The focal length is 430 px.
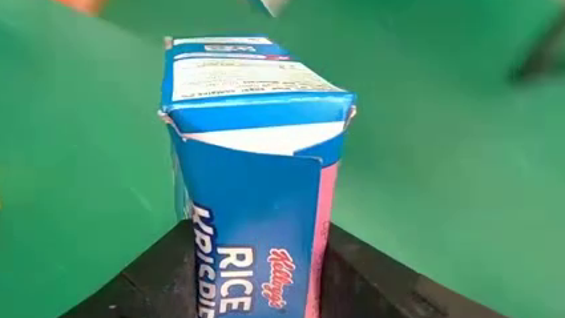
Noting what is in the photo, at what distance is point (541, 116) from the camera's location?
32.0 centimetres

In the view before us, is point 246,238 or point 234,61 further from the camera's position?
point 234,61

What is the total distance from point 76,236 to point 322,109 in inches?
14.31

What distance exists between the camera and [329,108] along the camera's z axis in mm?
84

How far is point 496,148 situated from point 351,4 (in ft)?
0.475

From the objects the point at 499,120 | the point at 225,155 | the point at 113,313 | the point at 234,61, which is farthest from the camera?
the point at 499,120

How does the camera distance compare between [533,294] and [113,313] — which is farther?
[533,294]

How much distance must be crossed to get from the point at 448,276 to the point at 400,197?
6.7 cm

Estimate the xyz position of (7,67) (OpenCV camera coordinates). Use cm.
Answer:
(-25.9, -8.7, 37.7)

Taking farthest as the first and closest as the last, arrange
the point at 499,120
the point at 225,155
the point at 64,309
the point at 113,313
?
1. the point at 64,309
2. the point at 499,120
3. the point at 225,155
4. the point at 113,313

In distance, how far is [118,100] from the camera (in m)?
0.363

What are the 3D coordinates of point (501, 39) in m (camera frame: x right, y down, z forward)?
(0.148, -0.082, 0.320)

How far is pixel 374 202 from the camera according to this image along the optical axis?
339mm

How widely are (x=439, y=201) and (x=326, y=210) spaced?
264mm

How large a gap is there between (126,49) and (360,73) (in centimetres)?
19.4

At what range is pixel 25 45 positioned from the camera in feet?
1.220

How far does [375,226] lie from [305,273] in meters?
0.255

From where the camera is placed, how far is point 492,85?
32.2cm

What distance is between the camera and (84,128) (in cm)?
36.9

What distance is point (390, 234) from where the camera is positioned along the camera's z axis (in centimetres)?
33.9

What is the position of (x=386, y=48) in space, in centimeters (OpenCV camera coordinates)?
(7.4, -8.0, 33.1)

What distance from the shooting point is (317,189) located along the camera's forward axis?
0.088m

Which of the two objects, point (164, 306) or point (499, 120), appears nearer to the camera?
point (164, 306)
